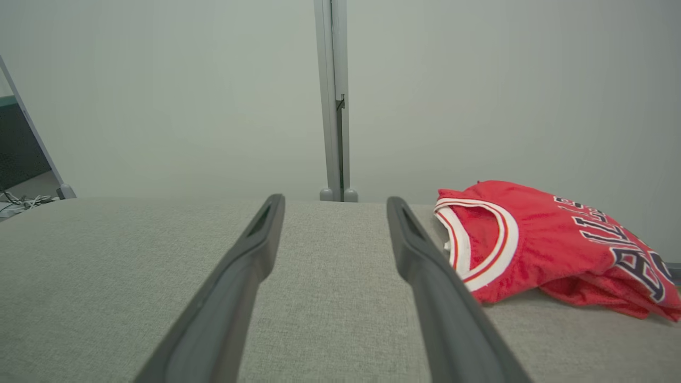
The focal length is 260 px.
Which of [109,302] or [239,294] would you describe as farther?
[109,302]

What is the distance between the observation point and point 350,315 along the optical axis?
0.795 ft

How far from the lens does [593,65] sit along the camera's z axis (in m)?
0.522

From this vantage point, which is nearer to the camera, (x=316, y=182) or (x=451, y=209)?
(x=451, y=209)

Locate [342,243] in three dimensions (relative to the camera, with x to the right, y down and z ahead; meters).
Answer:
(0.005, 0.072, 0.339)

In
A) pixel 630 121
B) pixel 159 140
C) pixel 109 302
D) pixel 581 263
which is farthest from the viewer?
pixel 159 140

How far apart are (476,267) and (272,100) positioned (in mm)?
591

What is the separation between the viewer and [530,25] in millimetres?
512

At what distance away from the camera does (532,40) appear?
522 millimetres

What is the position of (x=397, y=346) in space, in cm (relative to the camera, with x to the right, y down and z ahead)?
(4.9, 13.1, 21.5)

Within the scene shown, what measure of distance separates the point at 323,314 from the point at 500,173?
0.613 metres

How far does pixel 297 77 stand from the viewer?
2.065ft

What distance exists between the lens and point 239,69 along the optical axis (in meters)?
0.641

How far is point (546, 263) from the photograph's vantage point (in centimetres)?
23.1

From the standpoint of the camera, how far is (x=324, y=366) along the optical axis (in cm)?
20.3

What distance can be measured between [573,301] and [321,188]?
1.960 feet

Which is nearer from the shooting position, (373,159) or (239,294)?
(239,294)

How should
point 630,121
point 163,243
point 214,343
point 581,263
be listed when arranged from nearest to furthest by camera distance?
point 214,343 → point 581,263 → point 163,243 → point 630,121

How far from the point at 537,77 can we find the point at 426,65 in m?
0.237

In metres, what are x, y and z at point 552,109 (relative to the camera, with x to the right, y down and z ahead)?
(0.482, -0.177, 0.575)

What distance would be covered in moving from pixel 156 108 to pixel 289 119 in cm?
38.6

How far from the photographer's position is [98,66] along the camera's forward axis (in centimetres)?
69.1

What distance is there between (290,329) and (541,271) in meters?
0.232
